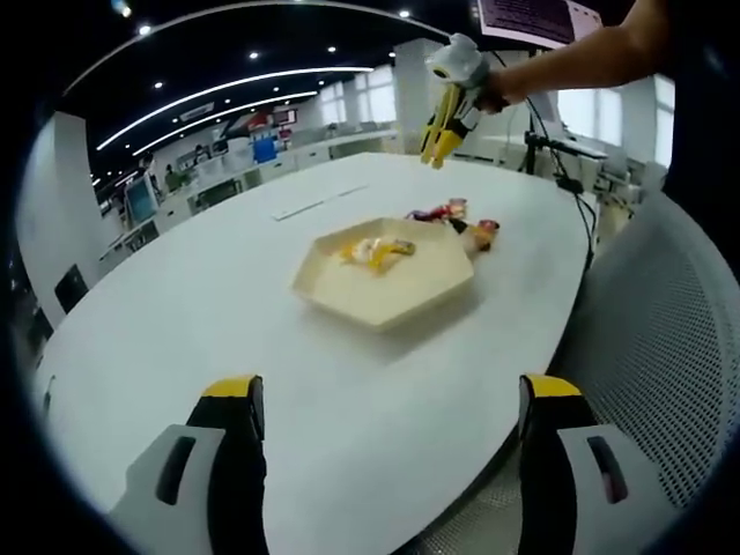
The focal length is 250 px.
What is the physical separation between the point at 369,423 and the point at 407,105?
497.0 centimetres

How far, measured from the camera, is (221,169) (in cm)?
180.4

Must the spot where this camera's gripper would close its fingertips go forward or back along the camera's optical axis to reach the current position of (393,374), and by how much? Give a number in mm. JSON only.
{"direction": "forward", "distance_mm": 74}

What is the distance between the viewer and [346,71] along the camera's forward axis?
4364mm

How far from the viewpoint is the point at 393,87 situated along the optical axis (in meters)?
3.916

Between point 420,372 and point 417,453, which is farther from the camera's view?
point 420,372

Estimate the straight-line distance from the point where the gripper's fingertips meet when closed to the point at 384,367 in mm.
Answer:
86

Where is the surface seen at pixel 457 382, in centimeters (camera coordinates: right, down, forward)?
(5.9, 8.9, 18.4)

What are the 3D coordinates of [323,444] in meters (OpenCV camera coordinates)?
(-0.048, 0.128, 0.149)

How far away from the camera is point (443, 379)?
188 mm

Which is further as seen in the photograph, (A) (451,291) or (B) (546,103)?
(B) (546,103)

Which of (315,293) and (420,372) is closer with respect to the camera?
(420,372)

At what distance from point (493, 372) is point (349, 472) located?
0.142 m

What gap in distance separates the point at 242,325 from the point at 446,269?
0.875 ft

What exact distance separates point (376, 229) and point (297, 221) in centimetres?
23.2

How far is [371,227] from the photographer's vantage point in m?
0.377

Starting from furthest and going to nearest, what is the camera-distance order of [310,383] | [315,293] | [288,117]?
[288,117], [315,293], [310,383]

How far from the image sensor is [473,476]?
11.7 centimetres

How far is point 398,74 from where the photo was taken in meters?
3.557

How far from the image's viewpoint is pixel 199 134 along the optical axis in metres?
4.166

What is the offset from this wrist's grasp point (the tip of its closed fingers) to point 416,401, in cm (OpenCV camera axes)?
(2.7, 5.0, 5.1)

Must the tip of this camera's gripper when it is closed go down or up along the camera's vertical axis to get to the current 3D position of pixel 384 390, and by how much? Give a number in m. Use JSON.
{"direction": "down", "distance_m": 0.044}

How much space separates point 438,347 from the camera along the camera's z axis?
216 mm

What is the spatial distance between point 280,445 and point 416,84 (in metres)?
4.928

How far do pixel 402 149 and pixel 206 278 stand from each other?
3395 mm

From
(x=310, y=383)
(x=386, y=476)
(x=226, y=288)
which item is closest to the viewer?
(x=386, y=476)

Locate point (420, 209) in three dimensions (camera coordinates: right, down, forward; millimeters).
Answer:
(70, -134, 485)
